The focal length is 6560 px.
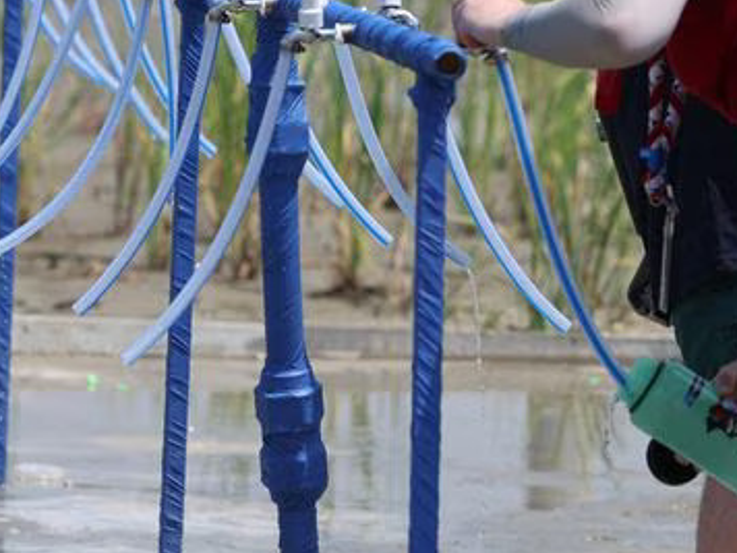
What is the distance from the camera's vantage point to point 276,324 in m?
10.5

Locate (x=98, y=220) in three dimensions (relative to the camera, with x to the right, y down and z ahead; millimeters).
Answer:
(-888, -184, 21560)

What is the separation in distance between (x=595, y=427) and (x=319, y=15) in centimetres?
728

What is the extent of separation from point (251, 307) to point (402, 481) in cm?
401

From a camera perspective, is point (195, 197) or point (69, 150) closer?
point (195, 197)

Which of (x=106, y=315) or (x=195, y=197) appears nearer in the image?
(x=195, y=197)

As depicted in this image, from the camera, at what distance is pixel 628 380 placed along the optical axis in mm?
9902

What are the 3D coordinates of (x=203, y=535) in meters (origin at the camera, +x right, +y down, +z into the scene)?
(-0.36, 0.56, 14.26)

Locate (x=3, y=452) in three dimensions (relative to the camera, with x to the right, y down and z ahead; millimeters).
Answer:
(-821, 396, 14740)

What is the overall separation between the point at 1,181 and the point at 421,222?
19.5 ft

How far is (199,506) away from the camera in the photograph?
14825 mm

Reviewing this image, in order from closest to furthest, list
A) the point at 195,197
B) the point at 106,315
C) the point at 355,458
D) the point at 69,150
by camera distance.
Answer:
the point at 195,197, the point at 355,458, the point at 106,315, the point at 69,150

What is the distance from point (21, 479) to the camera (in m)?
15.1

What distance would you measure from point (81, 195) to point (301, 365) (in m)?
11.6

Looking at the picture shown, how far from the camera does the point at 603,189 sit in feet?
65.2

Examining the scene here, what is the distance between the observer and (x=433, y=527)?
906 centimetres

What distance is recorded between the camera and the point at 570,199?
1973cm

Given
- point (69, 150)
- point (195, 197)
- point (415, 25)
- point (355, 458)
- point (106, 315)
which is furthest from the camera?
point (69, 150)

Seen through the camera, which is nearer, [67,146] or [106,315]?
[106,315]

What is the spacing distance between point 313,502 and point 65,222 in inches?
439

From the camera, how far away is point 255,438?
16.3m

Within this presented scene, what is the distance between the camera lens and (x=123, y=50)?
2657 cm

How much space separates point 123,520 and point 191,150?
3174mm
